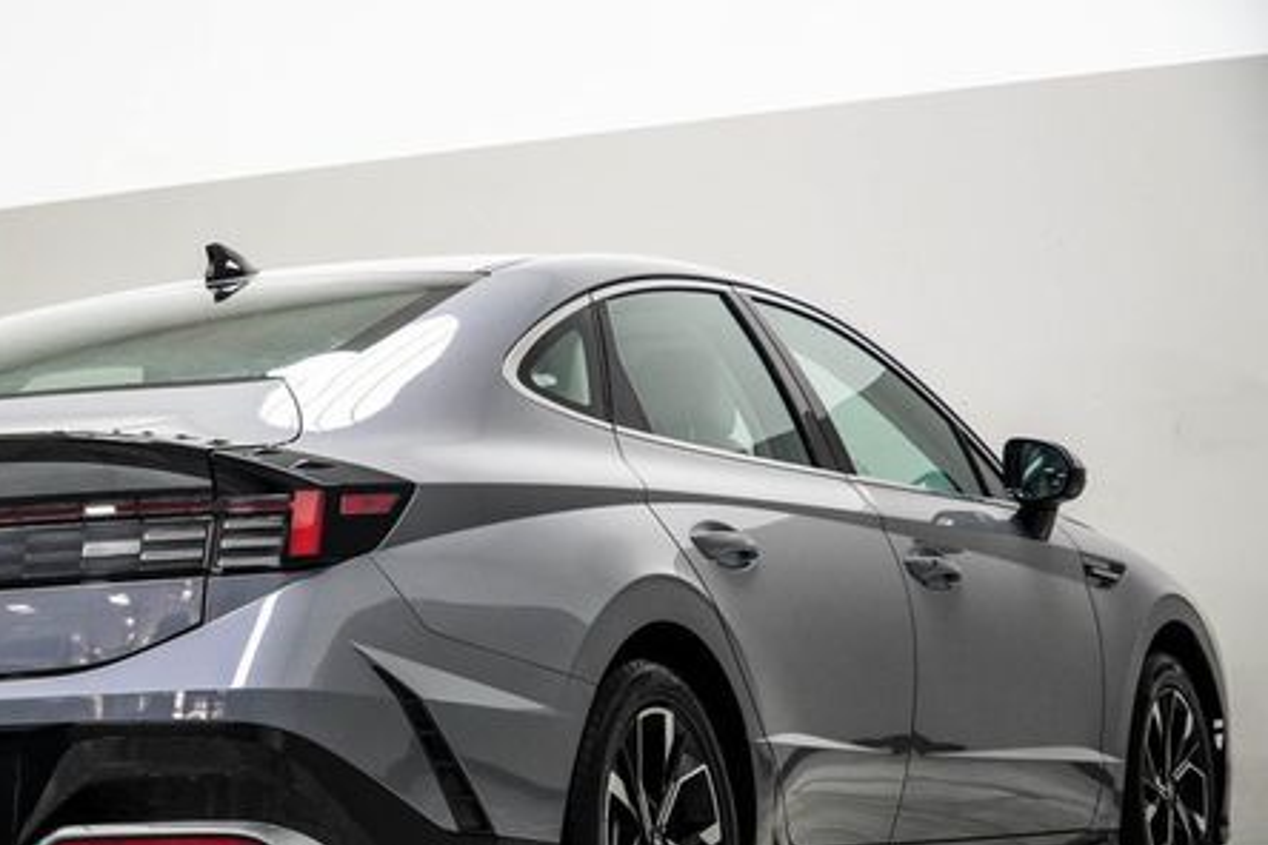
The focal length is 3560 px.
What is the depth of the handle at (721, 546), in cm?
622.5
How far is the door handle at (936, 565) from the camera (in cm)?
709.3
